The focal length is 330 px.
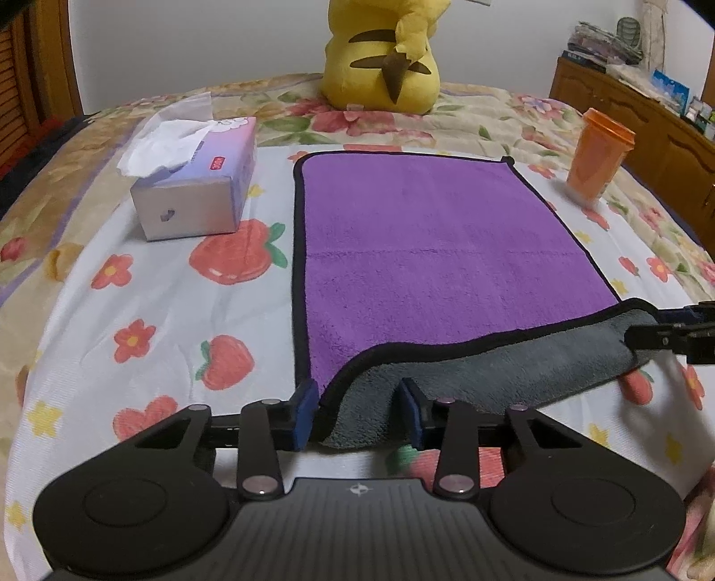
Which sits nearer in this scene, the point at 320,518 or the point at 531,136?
the point at 320,518

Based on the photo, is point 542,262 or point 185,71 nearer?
point 542,262

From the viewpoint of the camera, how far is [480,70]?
4.341ft

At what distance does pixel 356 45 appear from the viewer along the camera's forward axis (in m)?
0.47

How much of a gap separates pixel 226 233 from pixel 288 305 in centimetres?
10.1

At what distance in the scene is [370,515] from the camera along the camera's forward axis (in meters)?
0.05

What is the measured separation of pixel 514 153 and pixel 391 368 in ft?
1.75

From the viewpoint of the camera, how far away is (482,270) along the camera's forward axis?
25.3 centimetres

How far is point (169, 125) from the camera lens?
248 millimetres

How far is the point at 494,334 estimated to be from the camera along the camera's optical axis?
0.19 metres

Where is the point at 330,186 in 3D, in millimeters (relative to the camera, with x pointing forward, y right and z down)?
(313, -31, -122)

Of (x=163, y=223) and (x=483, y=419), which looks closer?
(x=483, y=419)

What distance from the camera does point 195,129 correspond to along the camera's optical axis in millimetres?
262

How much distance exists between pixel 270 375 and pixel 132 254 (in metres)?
0.18

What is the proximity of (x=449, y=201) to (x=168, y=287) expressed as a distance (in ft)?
0.88

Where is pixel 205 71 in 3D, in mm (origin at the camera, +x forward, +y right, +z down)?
(1115, -720, -1103)

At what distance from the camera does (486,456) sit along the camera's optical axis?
158mm
